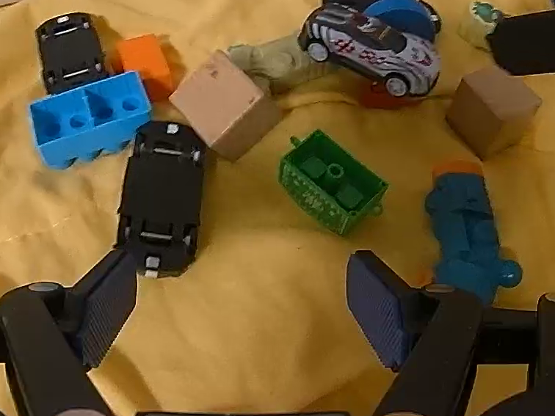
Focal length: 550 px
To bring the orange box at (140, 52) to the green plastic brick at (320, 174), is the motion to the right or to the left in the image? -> right
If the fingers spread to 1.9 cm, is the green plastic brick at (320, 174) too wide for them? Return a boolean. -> true
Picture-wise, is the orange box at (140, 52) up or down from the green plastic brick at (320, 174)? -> up
